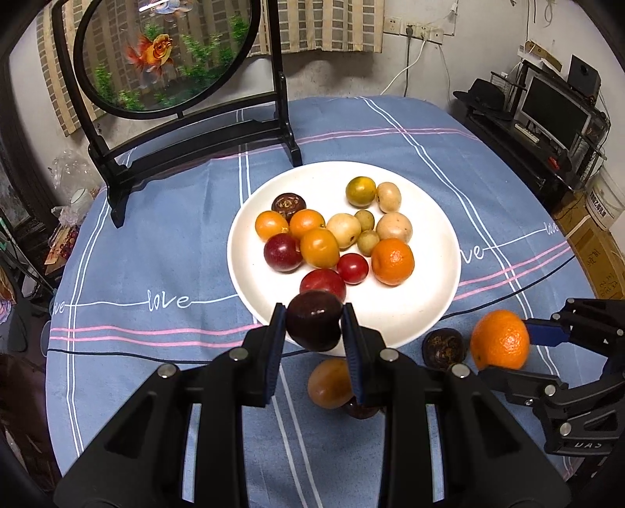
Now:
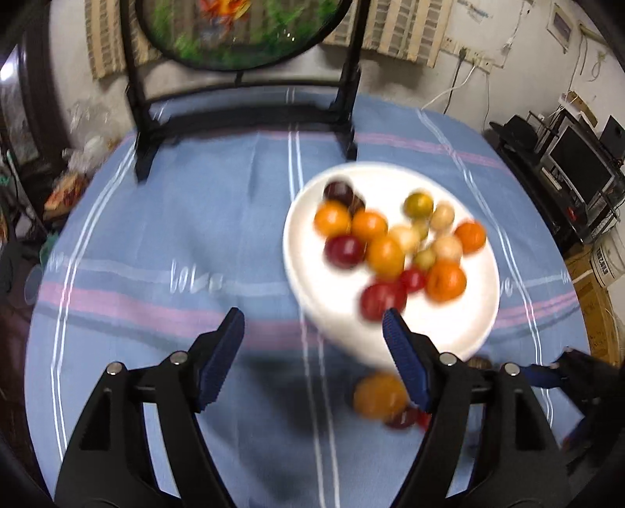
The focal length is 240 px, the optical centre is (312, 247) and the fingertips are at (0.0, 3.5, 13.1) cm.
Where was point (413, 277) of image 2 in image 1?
[350, 263]
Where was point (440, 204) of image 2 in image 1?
[381, 186]
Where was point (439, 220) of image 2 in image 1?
[387, 200]
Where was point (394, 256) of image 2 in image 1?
[326, 247]
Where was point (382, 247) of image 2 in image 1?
[312, 241]
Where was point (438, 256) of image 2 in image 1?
[381, 236]
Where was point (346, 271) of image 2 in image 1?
[291, 269]
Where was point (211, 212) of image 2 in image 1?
[176, 239]
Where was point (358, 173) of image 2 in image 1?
[299, 174]
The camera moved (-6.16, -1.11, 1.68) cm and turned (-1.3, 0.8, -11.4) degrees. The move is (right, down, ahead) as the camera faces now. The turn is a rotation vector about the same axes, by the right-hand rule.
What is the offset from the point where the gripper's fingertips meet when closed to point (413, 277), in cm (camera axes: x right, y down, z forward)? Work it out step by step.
In image 1: (350, 263)
Lens distortion: too large to triangulate
Depth by eye ≈ 21.2 cm
Right of the camera ≈ 9.6 cm
Down from the camera ≈ 2.8 cm
Offset = (right, down, depth) - fingertips = (9.6, 2.8, 21.2) - (0.0, 3.5, 13.1) = (9.6, -0.7, 8.1) cm
Between the fingers? no
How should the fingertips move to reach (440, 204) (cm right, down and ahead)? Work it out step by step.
In image 1: (381, 186)
Lens distortion: too large to triangulate
Depth by eye ≈ 26.5 cm
Right of the camera ≈ 15.9 cm
Down from the camera ≈ -5.3 cm
Offset = (right, down, depth) - fingertips = (15.9, -5.3, 26.5) - (0.0, 3.5, 13.1) = (15.9, -8.8, 13.4) cm
Between the fingers? no
